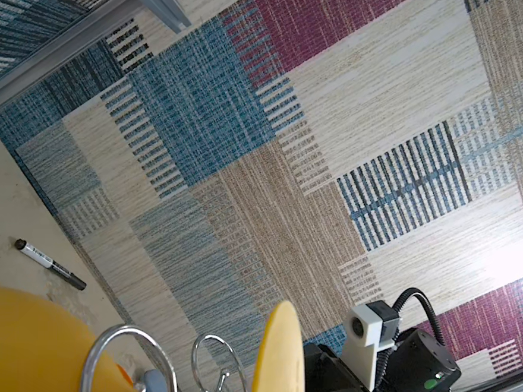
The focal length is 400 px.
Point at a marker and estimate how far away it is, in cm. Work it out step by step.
Position in the image: (22, 246)
Endpoints: (15, 241), (85, 287)
Span in the image = √((85 - 15)² + (287 - 241)²) = 84 px
Physical span ≈ 13.9 cm
Distance = focal length · physical span / span in the image = 400 · 13.9 / 84 = 66.2 cm
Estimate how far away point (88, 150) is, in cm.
75.7
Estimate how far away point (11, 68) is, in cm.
68.3
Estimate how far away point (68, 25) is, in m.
0.662
